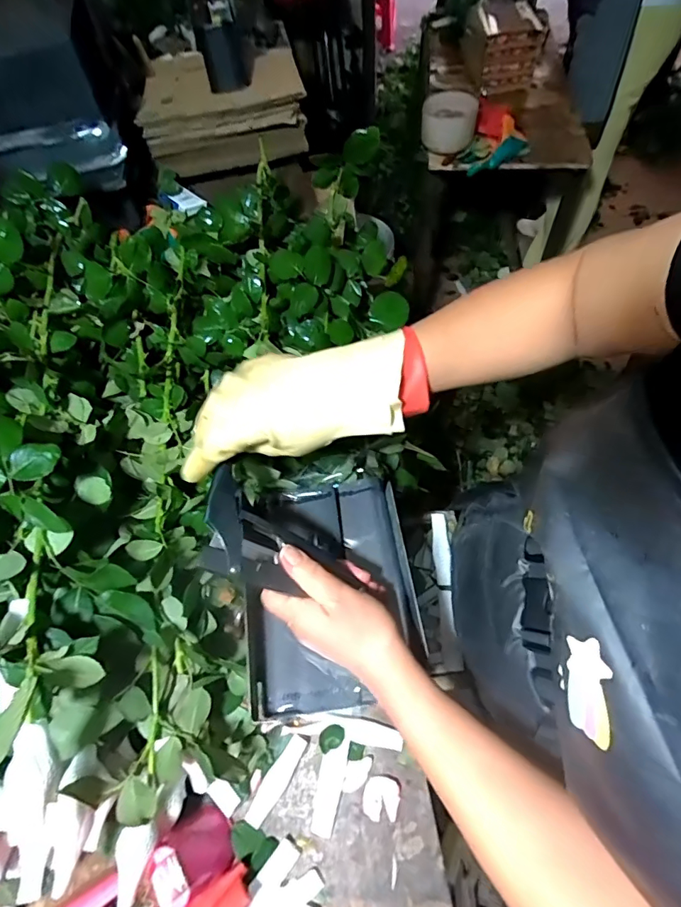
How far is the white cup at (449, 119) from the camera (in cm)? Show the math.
Endpoints: (450, 90), (449, 156)
True size ≈ 16.1 cm
Size in pixels = √((450 - 449)² + (156 - 90)²) = 66 px
Focal length ≈ 470 px
Distance from the camera = focal length · true size / size in pixels = 470 · 16.1 / 66 = 114.7 cm
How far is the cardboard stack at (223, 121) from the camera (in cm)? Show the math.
Endpoints: (137, 118), (305, 118)
True size ≈ 35.4 cm
Size in pixels = 305 - 137 = 168 px
Distance from the camera = focal length · true size / size in pixels = 470 · 35.4 / 168 = 99.0 cm
